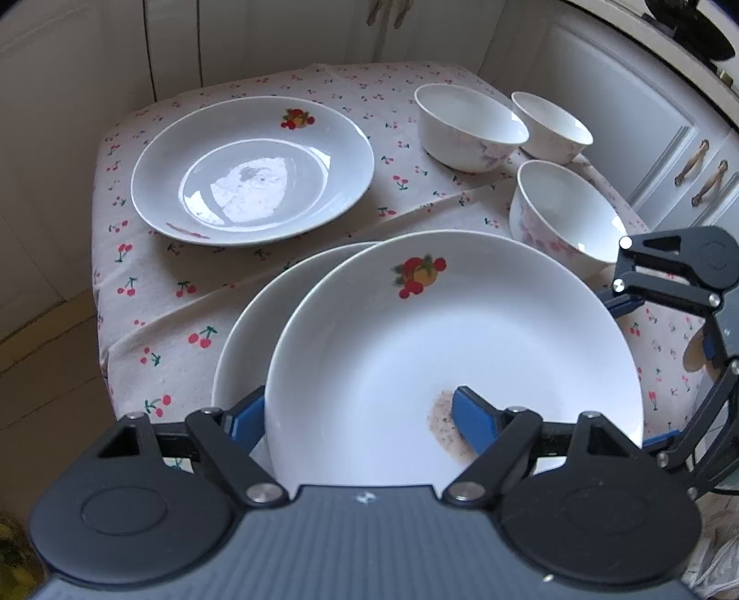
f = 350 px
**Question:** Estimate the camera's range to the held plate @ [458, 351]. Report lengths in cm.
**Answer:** It's roughly 17.4 cm from the lens.

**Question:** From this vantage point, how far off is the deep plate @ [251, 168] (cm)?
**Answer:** It's roughly 25.1 cm from the lens.

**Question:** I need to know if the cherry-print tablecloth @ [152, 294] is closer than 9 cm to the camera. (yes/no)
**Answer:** No.

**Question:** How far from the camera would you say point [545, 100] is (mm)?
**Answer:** It's roughly 338 mm from the lens.

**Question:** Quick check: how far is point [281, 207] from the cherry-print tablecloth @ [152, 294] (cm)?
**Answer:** That's roughly 11.0 cm.

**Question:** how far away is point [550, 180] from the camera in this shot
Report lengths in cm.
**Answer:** Roughly 24.8 cm from the viewpoint.

